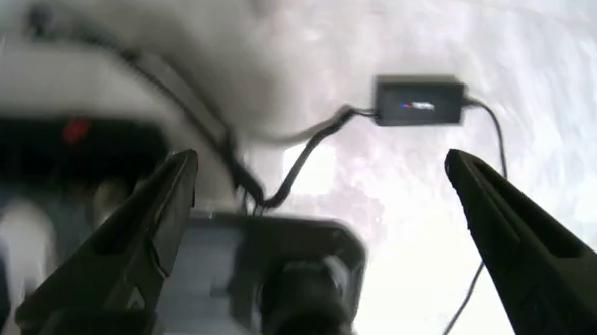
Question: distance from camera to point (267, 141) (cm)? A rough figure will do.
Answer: 79 cm

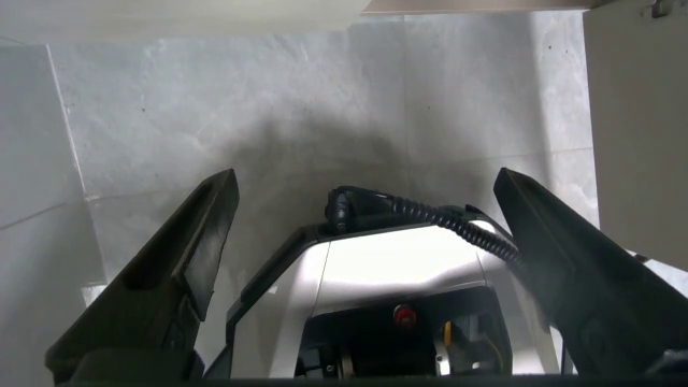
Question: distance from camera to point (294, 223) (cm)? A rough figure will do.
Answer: 65 cm

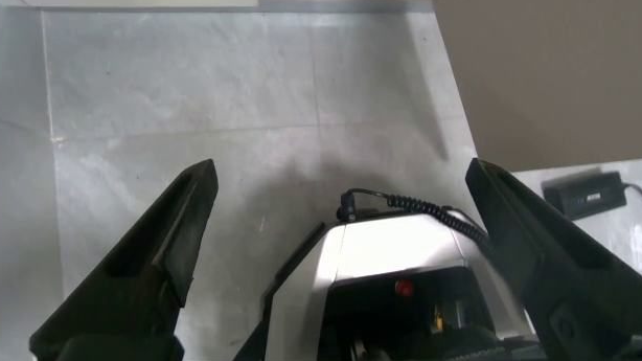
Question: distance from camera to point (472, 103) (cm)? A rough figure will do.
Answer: 70 cm

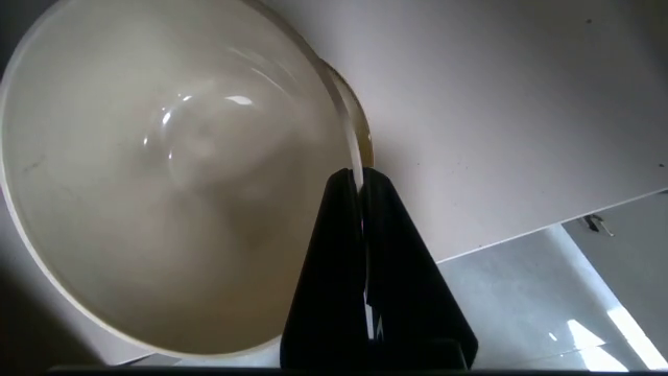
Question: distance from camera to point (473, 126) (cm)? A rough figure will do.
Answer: 19 cm

